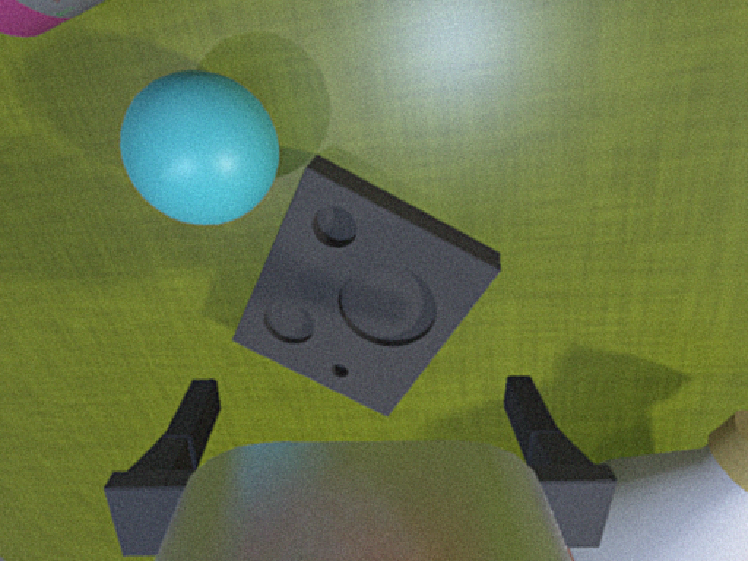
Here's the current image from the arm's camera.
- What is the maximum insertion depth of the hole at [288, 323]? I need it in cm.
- About 0.4 centimeters.
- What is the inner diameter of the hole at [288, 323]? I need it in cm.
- About 2.1 centimeters.
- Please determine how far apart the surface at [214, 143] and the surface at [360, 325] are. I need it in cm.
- About 9.4 centimeters.
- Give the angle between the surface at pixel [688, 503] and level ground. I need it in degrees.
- About 58 deg.
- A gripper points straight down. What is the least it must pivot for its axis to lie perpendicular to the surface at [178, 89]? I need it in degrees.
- About 63 deg.
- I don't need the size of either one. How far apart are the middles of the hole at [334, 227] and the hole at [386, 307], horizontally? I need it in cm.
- About 3.7 centimeters.
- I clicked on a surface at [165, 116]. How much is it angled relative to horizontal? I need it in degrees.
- About 39 deg.
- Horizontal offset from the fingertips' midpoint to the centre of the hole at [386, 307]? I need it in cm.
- About 0.8 centimeters.
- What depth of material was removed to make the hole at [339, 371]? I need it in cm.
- About 0.6 centimeters.
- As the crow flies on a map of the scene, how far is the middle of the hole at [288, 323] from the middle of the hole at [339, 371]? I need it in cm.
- About 3.0 centimeters.
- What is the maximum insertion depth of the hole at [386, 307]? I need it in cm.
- About 0.4 centimeters.
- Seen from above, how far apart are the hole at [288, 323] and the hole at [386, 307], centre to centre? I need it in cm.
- About 4.2 centimeters.
